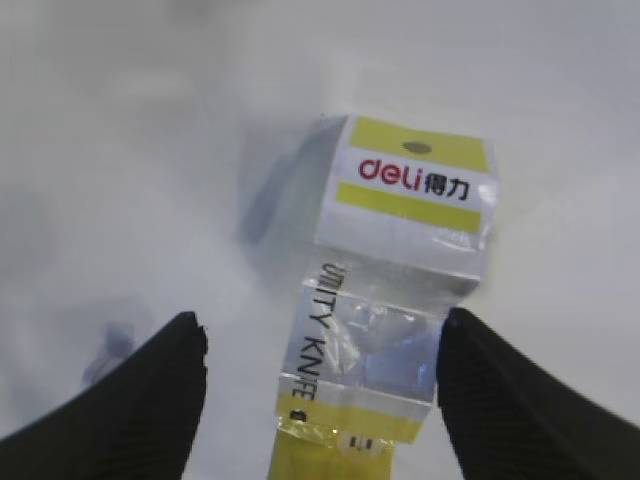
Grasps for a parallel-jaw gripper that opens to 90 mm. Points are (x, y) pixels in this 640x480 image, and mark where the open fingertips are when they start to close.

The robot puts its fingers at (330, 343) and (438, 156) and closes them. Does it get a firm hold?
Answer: No

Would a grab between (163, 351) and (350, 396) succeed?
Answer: No

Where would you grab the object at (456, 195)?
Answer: [[269, 249], [482, 303]]

